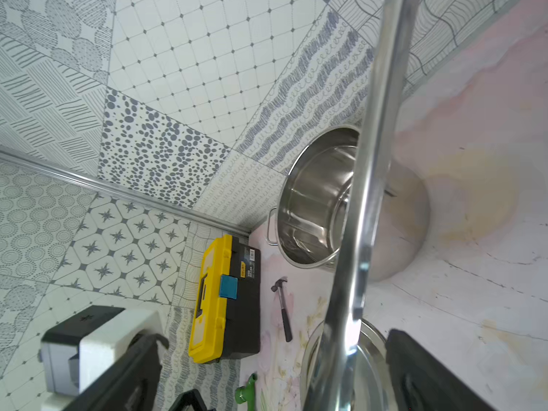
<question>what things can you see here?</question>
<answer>there's a big metal pot, a toolbox, a hammer, a round metal lid or dish, a shiny metal bar, a small green item and a white and grey boxy object.</answer>
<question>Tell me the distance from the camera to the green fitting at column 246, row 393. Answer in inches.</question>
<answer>about 27.9in</answer>
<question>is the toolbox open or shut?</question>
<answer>the toolbox is shut.</answer>
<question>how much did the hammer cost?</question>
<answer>can't tell from the photo</answer>
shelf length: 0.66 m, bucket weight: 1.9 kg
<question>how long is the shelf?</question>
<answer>0.66 m</answer>
